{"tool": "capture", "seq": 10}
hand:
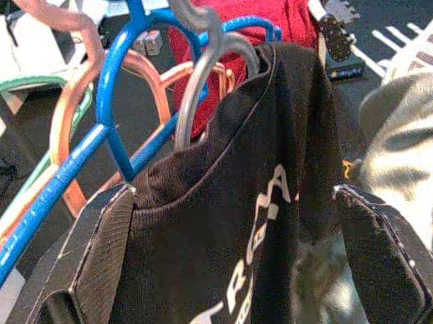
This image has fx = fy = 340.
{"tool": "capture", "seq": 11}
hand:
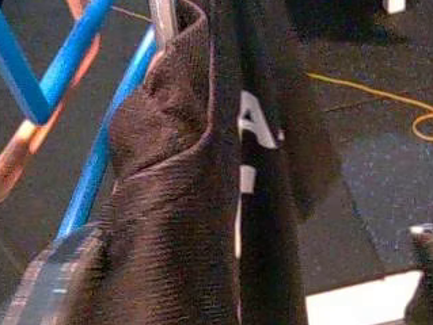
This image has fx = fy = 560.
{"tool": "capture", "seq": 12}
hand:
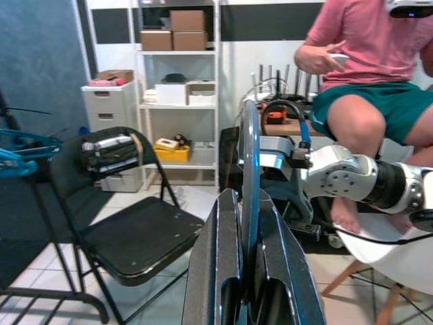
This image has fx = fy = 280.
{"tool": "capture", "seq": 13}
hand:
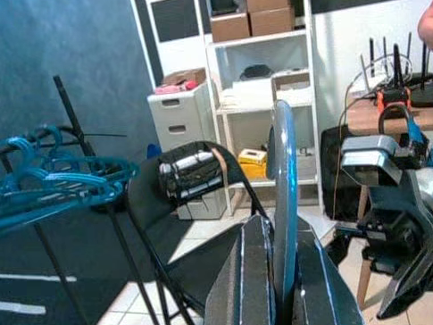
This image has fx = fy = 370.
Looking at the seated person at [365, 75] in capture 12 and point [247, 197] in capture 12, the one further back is the seated person at [365, 75] in capture 12.
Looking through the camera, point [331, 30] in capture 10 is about 100 centimeters away.
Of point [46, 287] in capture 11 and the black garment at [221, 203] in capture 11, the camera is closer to point [46, 287] in capture 11.
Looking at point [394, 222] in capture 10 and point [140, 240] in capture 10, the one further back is point [140, 240] in capture 10.
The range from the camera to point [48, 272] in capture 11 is 9 centimeters.
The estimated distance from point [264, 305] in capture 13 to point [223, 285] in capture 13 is 1 centimeter.
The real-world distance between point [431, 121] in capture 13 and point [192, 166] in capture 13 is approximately 70 centimeters.
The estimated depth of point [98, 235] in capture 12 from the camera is 93 centimeters.
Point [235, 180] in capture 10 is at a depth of 15 centimeters.
